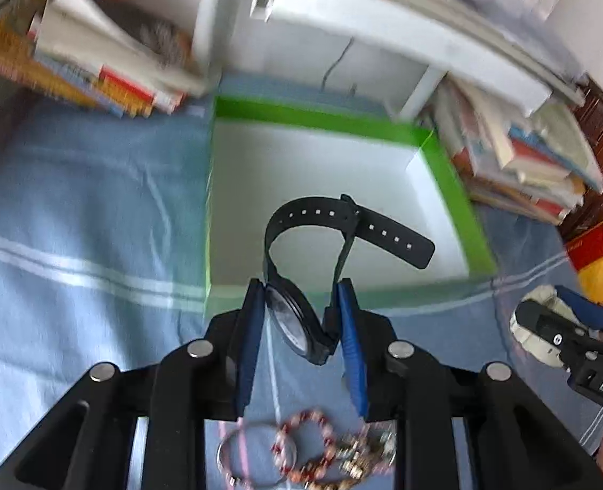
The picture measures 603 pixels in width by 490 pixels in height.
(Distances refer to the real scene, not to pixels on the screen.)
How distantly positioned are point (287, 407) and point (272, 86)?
437 mm

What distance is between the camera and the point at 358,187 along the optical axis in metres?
0.39

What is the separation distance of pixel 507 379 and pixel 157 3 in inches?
20.22

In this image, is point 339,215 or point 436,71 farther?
point 436,71

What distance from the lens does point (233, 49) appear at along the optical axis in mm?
429

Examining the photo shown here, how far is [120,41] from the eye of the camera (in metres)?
0.24

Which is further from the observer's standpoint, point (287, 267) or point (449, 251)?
point (449, 251)

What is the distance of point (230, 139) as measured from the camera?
332 millimetres

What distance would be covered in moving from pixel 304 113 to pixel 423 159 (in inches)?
6.92

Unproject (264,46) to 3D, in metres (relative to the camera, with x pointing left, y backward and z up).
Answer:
(0.056, -0.433, 0.301)

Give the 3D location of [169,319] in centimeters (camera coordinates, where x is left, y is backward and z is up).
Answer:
(10.8, -25.1, -6.3)

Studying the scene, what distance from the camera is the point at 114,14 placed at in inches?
10.40

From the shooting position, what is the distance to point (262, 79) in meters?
0.47

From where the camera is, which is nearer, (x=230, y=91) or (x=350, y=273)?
(x=350, y=273)

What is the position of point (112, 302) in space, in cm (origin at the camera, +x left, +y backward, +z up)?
(15.5, -23.7, -5.1)

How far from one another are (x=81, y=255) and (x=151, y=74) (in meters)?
0.20

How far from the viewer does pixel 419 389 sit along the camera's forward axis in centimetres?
6.5

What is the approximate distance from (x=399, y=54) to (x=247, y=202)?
1.215 feet

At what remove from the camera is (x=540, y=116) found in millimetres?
332

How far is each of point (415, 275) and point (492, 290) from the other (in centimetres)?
12.7

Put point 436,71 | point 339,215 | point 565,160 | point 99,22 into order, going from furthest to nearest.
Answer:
1. point 436,71
2. point 565,160
3. point 99,22
4. point 339,215

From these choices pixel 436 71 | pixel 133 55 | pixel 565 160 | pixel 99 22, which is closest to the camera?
pixel 99 22

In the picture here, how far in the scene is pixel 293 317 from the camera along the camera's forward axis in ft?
0.39
